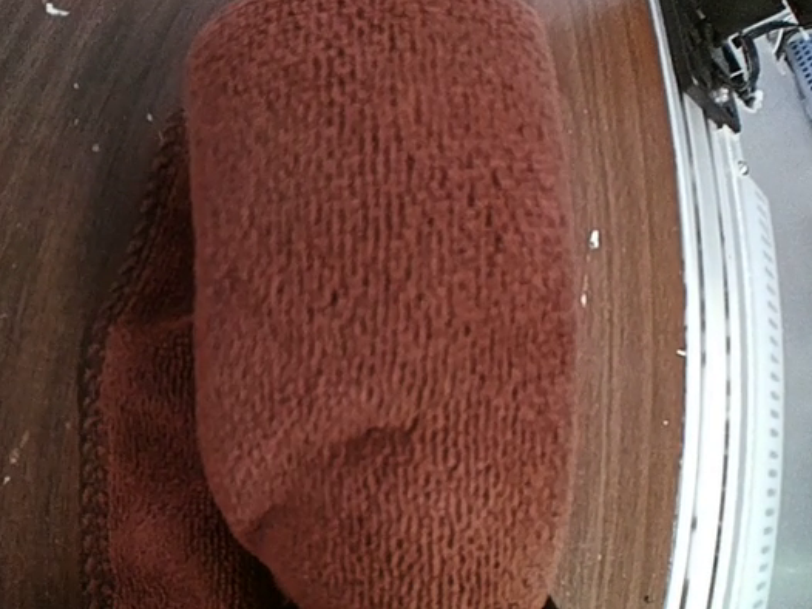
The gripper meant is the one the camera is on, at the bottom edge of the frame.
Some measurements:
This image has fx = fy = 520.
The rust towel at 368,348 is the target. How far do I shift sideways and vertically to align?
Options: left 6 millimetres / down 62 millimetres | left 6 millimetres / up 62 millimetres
left 6 millimetres / up 62 millimetres
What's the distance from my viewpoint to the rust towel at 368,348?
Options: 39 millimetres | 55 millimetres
55 millimetres
